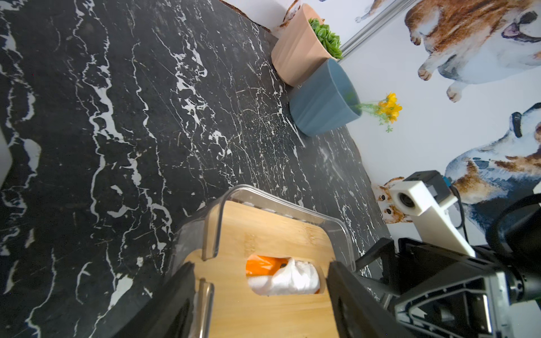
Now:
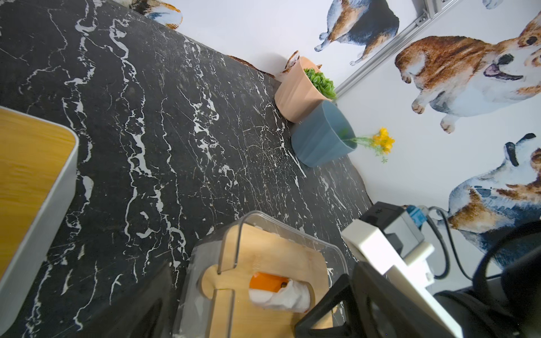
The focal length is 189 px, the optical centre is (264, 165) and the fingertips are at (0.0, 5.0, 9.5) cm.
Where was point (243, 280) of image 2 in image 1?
[237, 264]
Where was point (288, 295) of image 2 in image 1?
[290, 276]
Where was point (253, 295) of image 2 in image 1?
[251, 281]
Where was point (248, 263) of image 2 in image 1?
[241, 245]
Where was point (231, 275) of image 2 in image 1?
[220, 260]
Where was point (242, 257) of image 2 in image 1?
[231, 239]
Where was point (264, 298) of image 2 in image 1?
[260, 284]
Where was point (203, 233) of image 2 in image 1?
[192, 209]
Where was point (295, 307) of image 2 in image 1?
[302, 289]
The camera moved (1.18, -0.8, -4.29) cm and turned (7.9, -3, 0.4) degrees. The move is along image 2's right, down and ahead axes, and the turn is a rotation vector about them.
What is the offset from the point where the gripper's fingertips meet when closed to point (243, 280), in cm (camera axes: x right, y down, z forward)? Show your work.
In image 1: (237, 264)
Lens distortion: small, but non-square pixels can throw off triangulation
Depth by eye ≈ 18.8 cm
Right of the camera ≈ -2.1 cm
Down from the camera ≈ 10.7 cm
Offset = (right, down, depth) - fingertips = (-2.1, 10.7, 18.8) - (0.0, 5.0, 9.5) = (-2.1, 5.7, 9.3) cm
If I closed now, would that point be between the fingertips? no
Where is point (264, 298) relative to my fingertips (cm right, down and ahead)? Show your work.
In image 1: (260, 284)
Lens distortion: small
With the camera's turn undone = (260, 284) rotated by (-7.9, 3, -0.4) degrees = (271, 324)
Shift in y = 324 - 298 = 26 px
Pixels from centre = 324 - 165 = 159 px
Depth = (focal length * move down - pixels from centre * move ahead) / shift = (189 * (-0.8) - 159 * (-4.29)) / 26 = (-151.2 - (-682.11)) / 26 = 530.91 / 26 = 20.4 cm
Right of the camera ≈ 0.0 cm
Down from the camera ≈ 13.5 cm
Offset = (right, down, depth) - fingertips = (0.0, 13.5, 20.4) - (0.0, 5.0, 9.5) = (0.0, 8.5, 10.9) cm
If I closed now, would that point be between the fingertips? no
